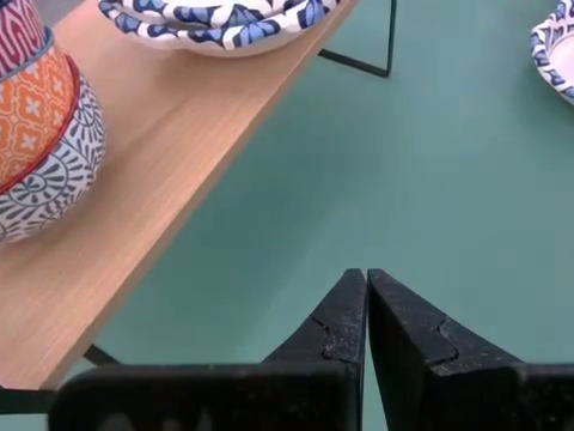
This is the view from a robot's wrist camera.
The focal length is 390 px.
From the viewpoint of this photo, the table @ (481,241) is 34.9 cm away.
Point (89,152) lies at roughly 20.5 cm from the camera.
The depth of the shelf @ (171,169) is 24.5 cm.
